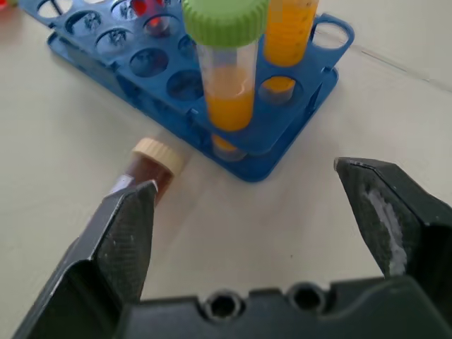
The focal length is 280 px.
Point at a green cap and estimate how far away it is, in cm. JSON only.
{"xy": [215, 22], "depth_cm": 10.1}
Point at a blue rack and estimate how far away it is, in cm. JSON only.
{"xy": [151, 70], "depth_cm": 19.5}
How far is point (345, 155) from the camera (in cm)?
21.1
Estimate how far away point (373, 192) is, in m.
0.078
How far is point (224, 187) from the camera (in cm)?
20.2
